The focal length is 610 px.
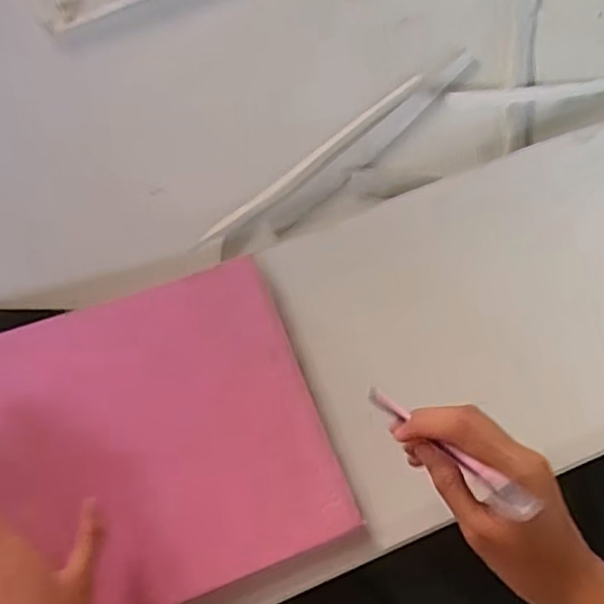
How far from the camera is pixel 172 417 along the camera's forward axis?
416 mm

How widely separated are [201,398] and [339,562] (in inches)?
5.59

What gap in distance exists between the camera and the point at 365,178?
0.532 meters

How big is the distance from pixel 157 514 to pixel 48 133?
0.414m

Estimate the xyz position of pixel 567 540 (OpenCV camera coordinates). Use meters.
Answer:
(0.139, 0.125, 0.322)

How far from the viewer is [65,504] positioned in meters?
0.371

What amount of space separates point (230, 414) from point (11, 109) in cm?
39.4

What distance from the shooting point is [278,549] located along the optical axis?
392mm

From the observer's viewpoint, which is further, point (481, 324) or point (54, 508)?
point (481, 324)

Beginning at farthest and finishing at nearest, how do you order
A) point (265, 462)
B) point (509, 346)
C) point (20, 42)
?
1. point (20, 42)
2. point (509, 346)
3. point (265, 462)

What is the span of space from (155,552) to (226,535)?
44 millimetres

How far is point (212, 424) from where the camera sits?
0.418 metres

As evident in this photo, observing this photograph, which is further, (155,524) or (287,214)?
(287,214)

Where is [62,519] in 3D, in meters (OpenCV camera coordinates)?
(-0.142, 0.129, 0.365)

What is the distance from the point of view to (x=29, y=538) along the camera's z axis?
351 millimetres

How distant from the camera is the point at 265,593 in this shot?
1.273 ft

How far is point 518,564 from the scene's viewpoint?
1.050 feet

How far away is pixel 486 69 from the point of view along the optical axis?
23.13 inches

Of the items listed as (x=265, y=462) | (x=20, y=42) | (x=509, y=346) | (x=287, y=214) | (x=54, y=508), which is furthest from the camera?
(x=20, y=42)

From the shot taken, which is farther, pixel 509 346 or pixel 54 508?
pixel 509 346

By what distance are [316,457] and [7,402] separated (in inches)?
8.20

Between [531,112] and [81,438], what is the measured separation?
0.472 meters

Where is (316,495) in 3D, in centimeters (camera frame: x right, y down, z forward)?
(0.9, 12.8, 40.4)
